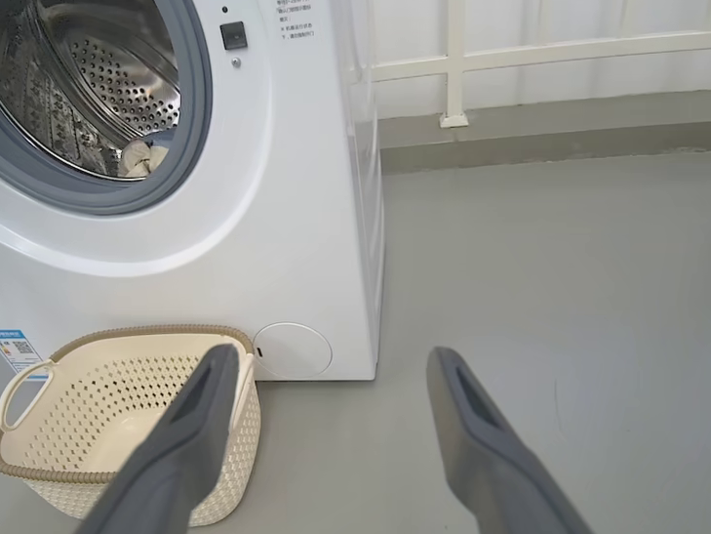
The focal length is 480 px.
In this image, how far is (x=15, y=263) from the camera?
580 mm

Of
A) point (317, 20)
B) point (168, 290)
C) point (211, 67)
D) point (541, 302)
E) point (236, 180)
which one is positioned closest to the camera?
point (317, 20)

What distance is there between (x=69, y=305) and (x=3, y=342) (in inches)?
6.38

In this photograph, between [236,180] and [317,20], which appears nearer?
[317,20]

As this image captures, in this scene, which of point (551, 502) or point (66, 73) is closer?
point (551, 502)

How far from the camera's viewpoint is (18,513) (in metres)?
0.557

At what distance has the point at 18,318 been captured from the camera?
24.99 inches

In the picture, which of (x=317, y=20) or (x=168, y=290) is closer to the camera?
(x=317, y=20)

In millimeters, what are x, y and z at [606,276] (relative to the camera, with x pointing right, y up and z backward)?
(402, -17, -794)

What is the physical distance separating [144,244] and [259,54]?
273 mm

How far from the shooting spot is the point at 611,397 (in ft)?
1.969

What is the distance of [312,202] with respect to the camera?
19.75 inches

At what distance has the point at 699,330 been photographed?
26.64 inches

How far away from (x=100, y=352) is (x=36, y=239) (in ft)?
0.558

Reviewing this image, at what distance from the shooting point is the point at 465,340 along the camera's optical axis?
71.0 centimetres

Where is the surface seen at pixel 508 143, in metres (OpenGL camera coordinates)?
(0.366, 0.294, -1.181)

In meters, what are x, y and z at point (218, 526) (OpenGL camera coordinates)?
(-0.153, -0.294, -0.517)

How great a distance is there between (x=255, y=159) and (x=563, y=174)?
0.856 metres

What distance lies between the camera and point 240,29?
1.409 ft

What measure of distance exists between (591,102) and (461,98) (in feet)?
1.221

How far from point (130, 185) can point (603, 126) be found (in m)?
1.082

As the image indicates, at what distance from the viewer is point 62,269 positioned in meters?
0.579

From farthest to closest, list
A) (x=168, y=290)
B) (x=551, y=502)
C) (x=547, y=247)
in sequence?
(x=547, y=247)
(x=168, y=290)
(x=551, y=502)
